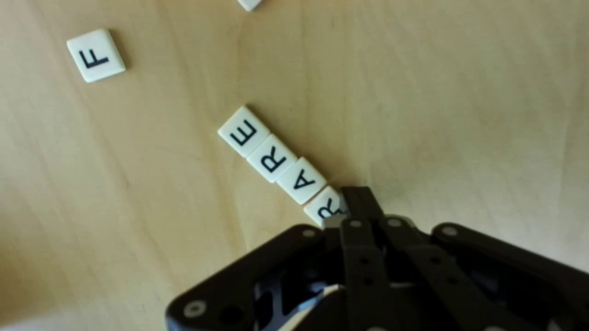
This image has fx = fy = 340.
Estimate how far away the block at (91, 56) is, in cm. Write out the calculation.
Real size ~ 1.9 cm
Endpoints: (76, 64), (115, 46)
Size in pixels = sqrt((115 - 76)**2 + (64 - 46)**2) = 43 px
Depth = focal length * real size / size in pixels = 340 * 1.9 / 43 = 15.0 cm
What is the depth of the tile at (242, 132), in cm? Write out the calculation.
Real size ~ 1.8 cm
Endpoints: (230, 145), (257, 118)
Size in pixels = sqrt((257 - 230)**2 + (145 - 118)**2) = 38 px
Depth = focal length * real size / size in pixels = 340 * 1.8 / 38 = 16.1 cm
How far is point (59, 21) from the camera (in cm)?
14.8
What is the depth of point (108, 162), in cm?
16.9
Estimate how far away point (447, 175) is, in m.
0.167
